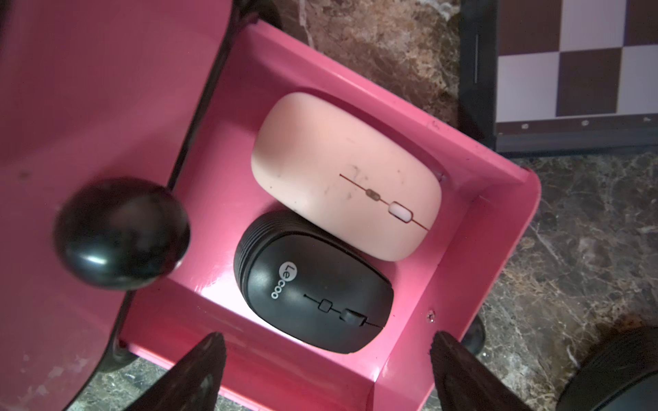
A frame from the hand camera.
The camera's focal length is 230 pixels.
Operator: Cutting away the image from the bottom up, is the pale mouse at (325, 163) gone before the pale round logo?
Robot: No.
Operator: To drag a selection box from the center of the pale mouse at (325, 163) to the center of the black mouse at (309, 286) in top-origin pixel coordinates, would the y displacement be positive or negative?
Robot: Positive.
